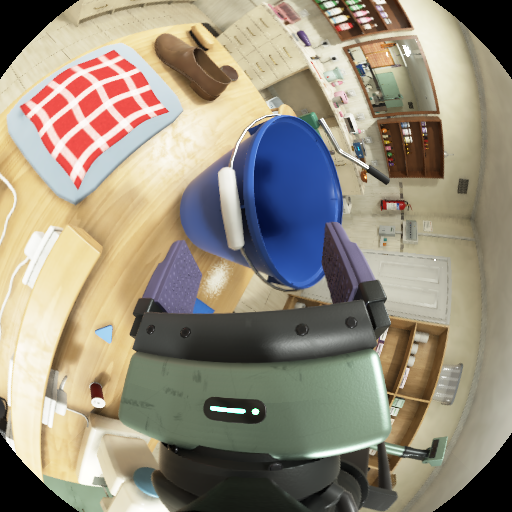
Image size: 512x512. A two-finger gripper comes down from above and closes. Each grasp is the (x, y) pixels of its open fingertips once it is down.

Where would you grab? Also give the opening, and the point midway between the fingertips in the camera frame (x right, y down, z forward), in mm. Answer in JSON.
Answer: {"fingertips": [[86, 393], [107, 394]], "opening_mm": 52, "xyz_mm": [-343, 297, 219]}

